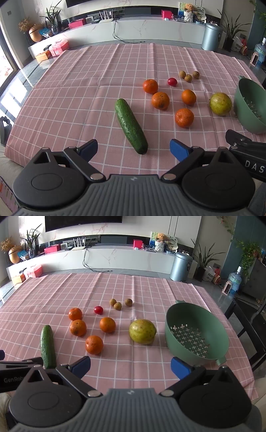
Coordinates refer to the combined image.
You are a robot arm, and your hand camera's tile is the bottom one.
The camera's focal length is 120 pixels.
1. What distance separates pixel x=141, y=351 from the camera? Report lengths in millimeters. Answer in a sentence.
Relative to the camera, pixel x=141, y=351 sits at a depth of 323 mm.
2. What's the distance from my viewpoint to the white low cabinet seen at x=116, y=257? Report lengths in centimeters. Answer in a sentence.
Seen from the camera, the white low cabinet seen at x=116, y=257 lies at a depth of 154.7 cm.
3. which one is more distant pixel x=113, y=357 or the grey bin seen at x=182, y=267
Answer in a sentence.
Comparing the grey bin seen at x=182, y=267 and pixel x=113, y=357, the more distant object is the grey bin seen at x=182, y=267.
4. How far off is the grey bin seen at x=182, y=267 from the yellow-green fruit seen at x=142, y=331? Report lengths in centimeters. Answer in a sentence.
The real-world distance between the yellow-green fruit seen at x=142, y=331 and the grey bin seen at x=182, y=267 is approximately 151.2 cm.
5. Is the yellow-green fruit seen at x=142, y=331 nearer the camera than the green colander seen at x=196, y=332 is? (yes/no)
yes
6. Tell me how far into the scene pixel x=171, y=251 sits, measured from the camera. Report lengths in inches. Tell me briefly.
The camera sees pixel x=171, y=251 at a depth of 62.6 in.
